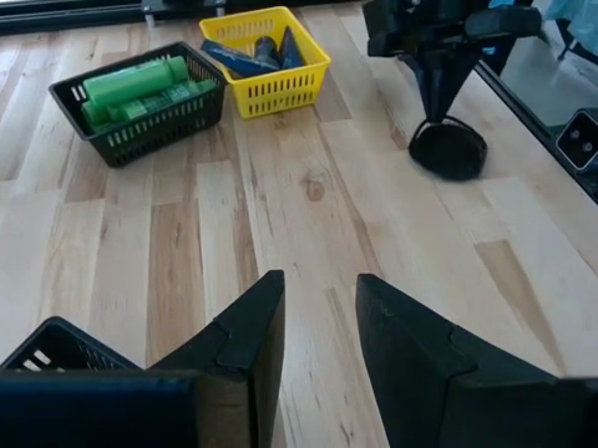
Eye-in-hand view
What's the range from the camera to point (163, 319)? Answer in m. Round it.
0.30 m.
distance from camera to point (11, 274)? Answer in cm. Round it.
32 cm.
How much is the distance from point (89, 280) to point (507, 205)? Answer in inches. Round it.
15 in.
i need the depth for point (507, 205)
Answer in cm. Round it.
37 cm.
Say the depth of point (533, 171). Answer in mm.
403 mm.
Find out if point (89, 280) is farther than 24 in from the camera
No.
